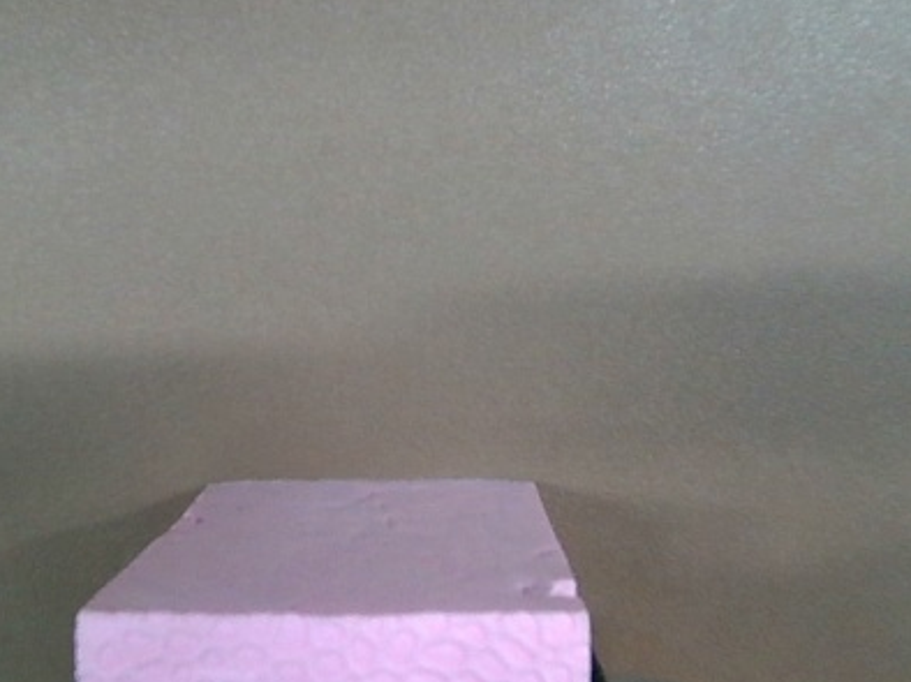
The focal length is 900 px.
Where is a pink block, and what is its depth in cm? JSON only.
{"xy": [331, 627], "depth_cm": 10.4}
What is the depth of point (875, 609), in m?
0.172
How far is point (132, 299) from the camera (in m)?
0.163
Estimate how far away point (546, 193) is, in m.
0.162
